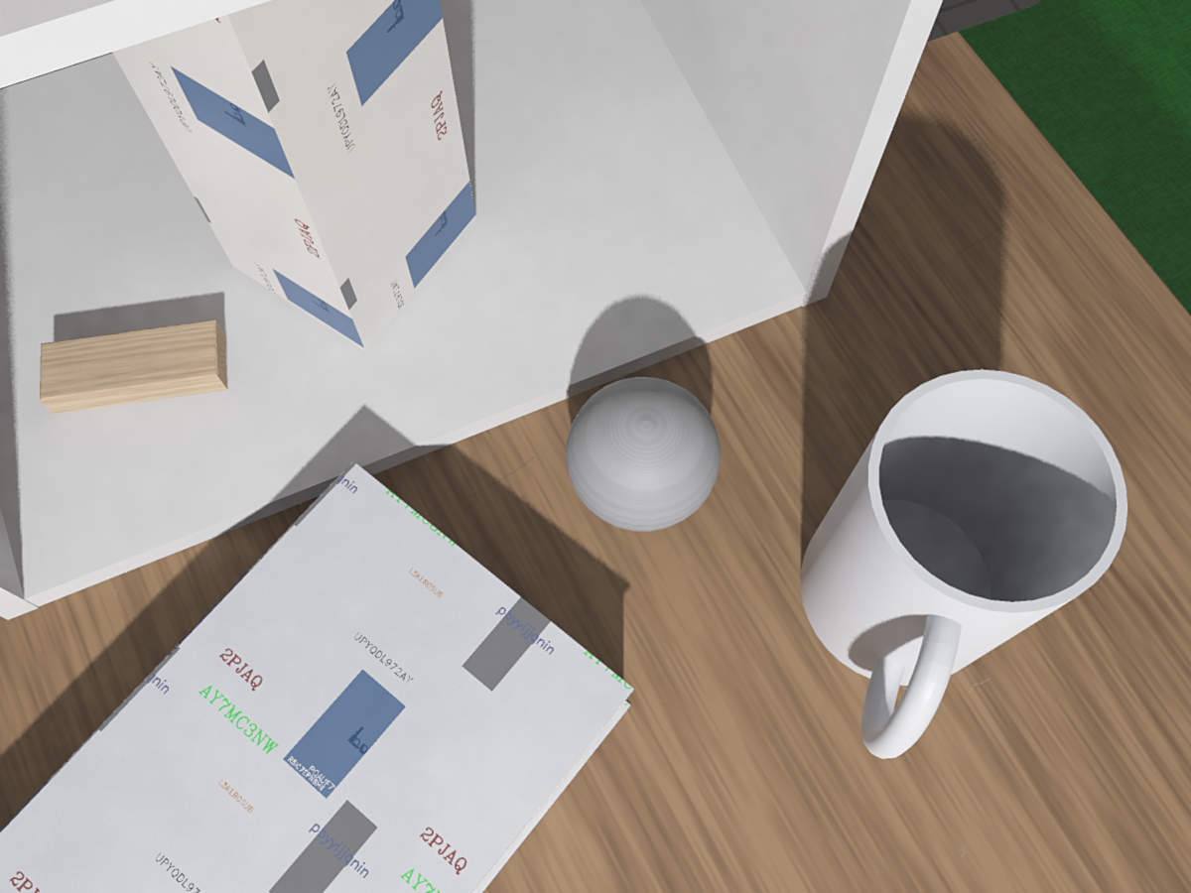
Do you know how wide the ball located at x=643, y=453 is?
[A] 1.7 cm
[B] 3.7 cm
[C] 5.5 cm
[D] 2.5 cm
[C] 5.5 cm
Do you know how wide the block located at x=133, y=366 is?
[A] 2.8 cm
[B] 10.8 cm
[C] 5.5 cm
[A] 2.8 cm
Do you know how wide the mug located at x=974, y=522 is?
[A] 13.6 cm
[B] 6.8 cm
[B] 6.8 cm
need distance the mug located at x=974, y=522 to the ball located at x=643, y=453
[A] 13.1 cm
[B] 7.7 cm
[A] 13.1 cm
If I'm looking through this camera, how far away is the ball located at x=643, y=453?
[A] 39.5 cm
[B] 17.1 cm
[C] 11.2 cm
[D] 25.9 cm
[A] 39.5 cm
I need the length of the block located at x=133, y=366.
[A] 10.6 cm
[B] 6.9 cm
[B] 6.9 cm
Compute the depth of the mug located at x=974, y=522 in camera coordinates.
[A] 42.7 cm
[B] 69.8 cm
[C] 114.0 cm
[A] 42.7 cm
